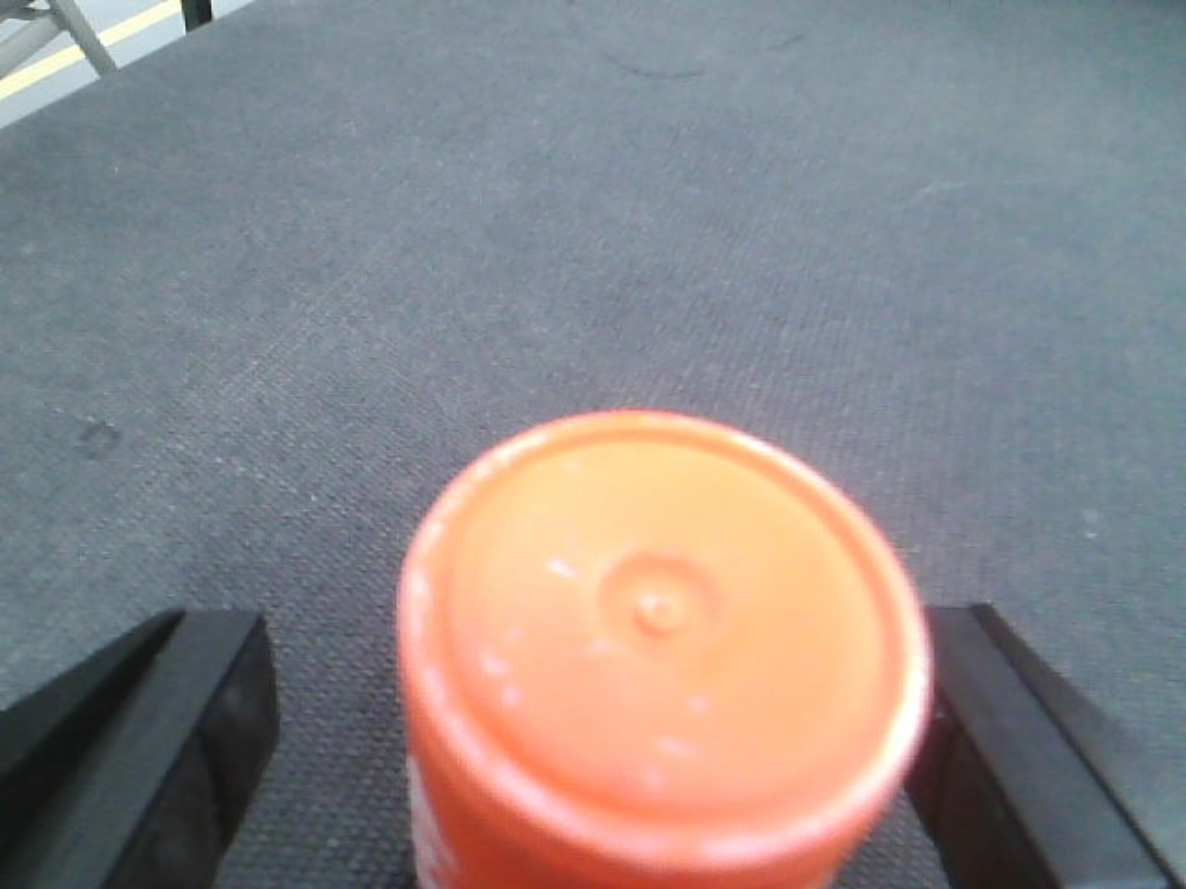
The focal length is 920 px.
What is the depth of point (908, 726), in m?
0.07
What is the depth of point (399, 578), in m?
0.16
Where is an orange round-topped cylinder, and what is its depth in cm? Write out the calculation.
Pixel: (664, 656)
Opposite edges: (399, 650), (927, 650)
Apparent span = 927 − 399 = 528 px
Actual span ≈ 4.3 cm
Distance from the camera = focal length × actual span ÷ apparent span = 920 × 4.3 ÷ 528 = 7.5 cm
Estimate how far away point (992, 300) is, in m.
0.23
